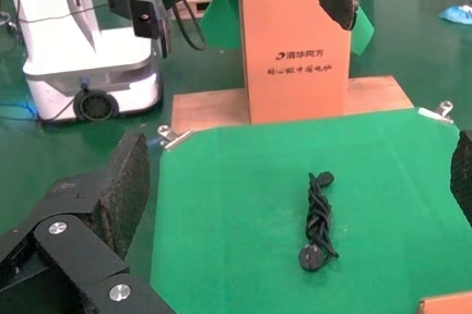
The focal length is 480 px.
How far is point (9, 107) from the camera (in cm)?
239.7
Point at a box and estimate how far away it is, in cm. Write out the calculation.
Position in the image: (297, 44)
Edges: (244, 55), (350, 48)
Apparent size = √((350 - 244)² + (55 - 48)²) = 106 px
Physical size ≈ 39.9 cm
Distance from the camera = focal length × physical size / apparent size = 480 × 39.9 / 106 = 180.7 cm
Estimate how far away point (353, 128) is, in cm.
99.2
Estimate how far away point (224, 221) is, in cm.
77.8
